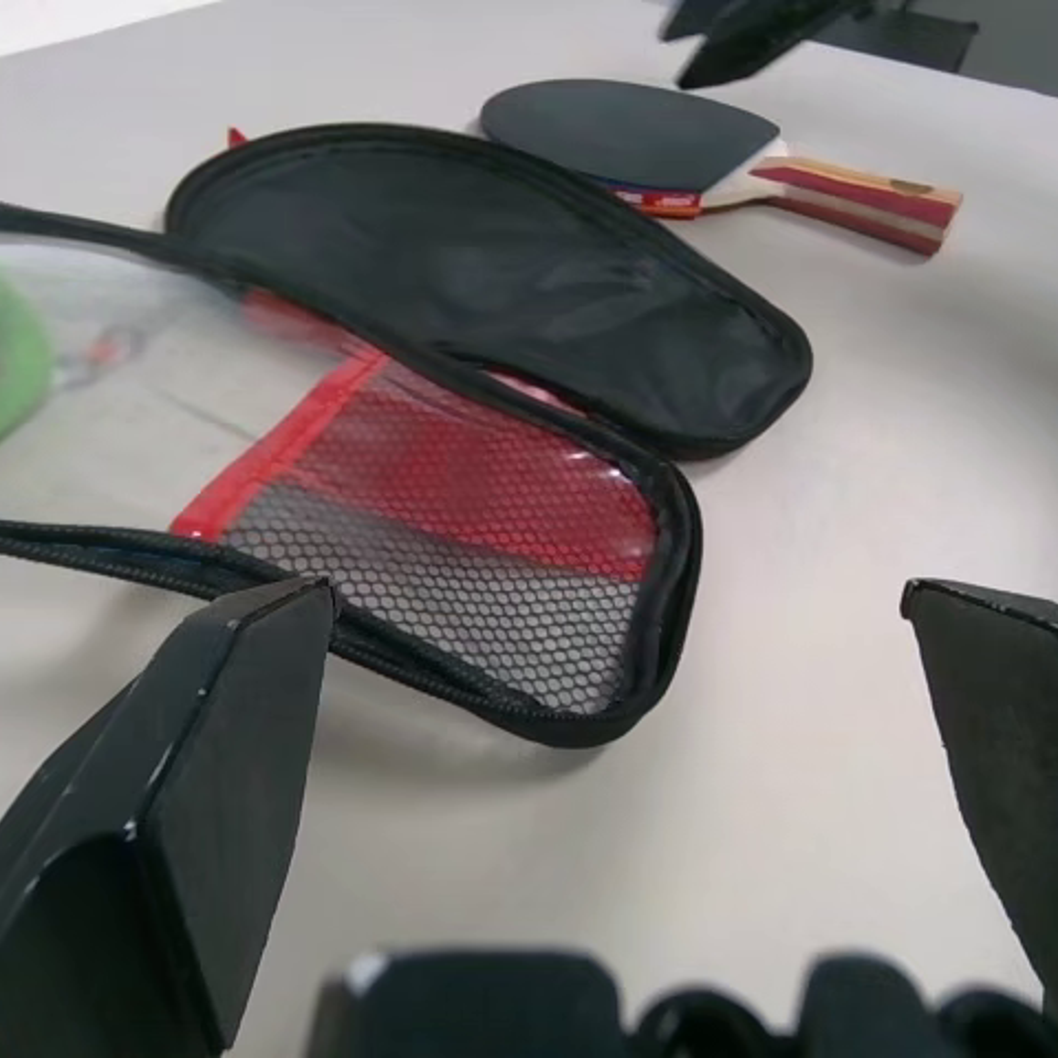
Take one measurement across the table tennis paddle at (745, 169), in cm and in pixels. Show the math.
Actual span ≈ 23.5 cm
Endpoints: (480, 116), (956, 211)
Apparent span = √((956 − 480)² + (211 − 116)²) = 485 px
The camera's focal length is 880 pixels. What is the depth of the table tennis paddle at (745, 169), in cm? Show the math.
Distance = focal length × actual span ÷ apparent span = 880 × 23.5 ÷ 485 = 42.6 cm
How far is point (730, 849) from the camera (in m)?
0.181
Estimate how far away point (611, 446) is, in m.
0.255
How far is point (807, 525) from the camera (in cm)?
26.0
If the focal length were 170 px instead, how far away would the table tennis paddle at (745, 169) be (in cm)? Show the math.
Distance = focal length × actual span ÷ apparent span = 170 × 23.5 ÷ 485 = 8.2 cm
